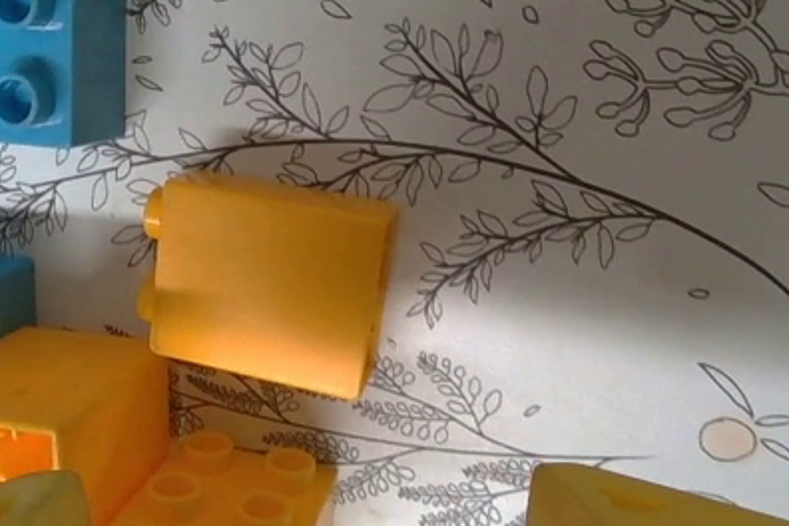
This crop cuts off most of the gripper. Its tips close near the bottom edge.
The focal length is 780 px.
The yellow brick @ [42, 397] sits 5.2 centimetres from the gripper's fingertips.
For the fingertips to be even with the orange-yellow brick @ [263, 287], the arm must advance 4.2 centimetres.
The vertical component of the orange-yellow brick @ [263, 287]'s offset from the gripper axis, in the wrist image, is 0.5 centimetres up.
